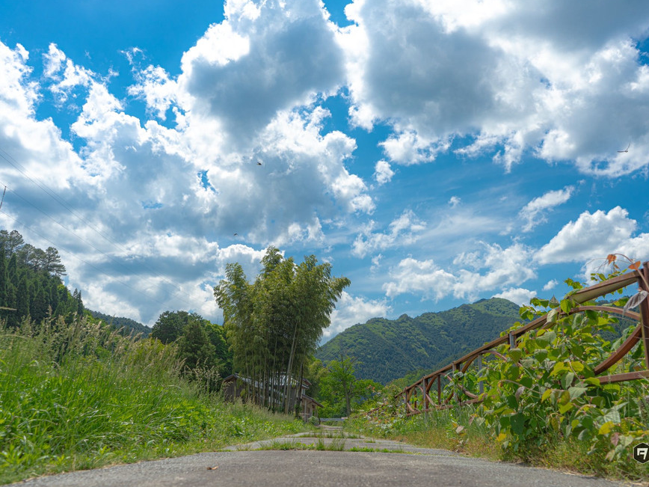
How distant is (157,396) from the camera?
15.4 feet

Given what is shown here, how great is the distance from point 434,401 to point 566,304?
4.35 metres

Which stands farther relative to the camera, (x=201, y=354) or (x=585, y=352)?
(x=201, y=354)

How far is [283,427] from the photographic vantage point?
9.52 metres

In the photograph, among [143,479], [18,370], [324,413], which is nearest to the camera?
[143,479]

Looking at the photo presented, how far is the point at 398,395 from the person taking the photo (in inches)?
379

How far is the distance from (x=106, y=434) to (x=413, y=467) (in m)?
2.44

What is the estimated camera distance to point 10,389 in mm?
3222

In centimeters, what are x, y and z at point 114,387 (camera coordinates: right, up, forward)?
(-194, -133, 401)

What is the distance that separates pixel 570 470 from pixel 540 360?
610 millimetres

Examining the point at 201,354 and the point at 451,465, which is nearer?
the point at 451,465

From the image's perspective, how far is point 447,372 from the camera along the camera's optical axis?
5.98 metres

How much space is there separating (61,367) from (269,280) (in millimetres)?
14564

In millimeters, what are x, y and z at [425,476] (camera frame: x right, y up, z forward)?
(500, -1155, 2114)

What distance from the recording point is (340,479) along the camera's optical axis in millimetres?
2033

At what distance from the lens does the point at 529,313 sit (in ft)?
12.1

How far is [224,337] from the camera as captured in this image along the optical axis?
131 feet

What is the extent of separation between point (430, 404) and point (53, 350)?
210 inches

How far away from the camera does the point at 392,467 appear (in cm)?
248

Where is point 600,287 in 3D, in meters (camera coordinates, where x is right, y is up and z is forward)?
(1.85, -0.30, 2.83)

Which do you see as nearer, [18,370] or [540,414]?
[540,414]

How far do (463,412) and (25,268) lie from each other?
75.5 metres

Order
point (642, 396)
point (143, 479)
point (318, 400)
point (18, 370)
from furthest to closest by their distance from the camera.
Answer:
point (318, 400) > point (18, 370) > point (642, 396) > point (143, 479)
